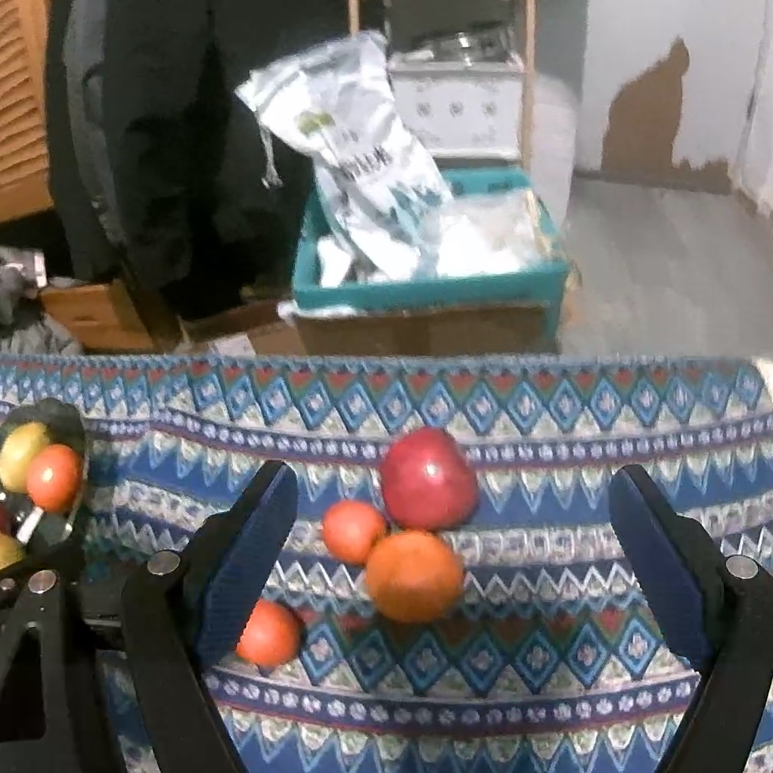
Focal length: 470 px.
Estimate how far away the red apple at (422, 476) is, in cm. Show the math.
Physical size ≈ 6.8 cm
Edges: (403, 437), (448, 529)
Apparent size = √((448 − 403)² + (529 − 437)²) = 102 px
Depth = focal length × physical size / apparent size = 470 × 6.8 / 102 = 31.3 cm
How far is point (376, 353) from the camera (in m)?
0.62
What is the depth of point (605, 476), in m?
0.35
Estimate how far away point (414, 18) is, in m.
0.80
